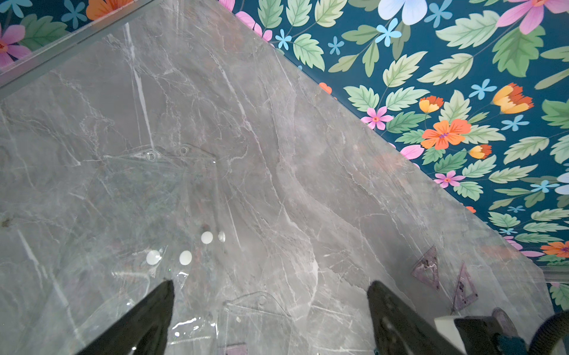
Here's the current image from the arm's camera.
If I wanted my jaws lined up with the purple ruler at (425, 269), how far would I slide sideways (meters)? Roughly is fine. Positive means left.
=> -0.28
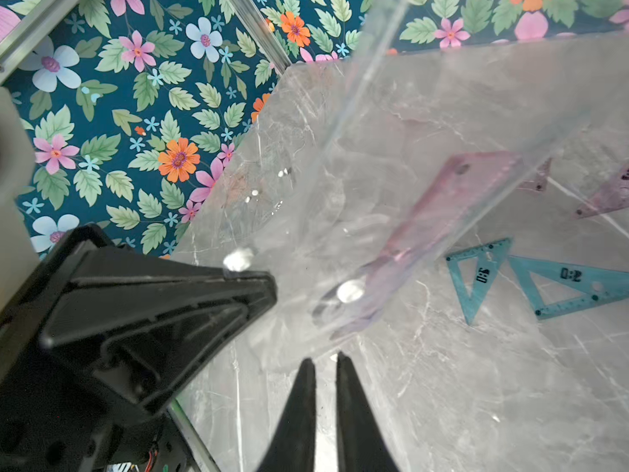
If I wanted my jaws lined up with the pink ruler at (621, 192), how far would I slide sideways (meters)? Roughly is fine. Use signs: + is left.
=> -0.32
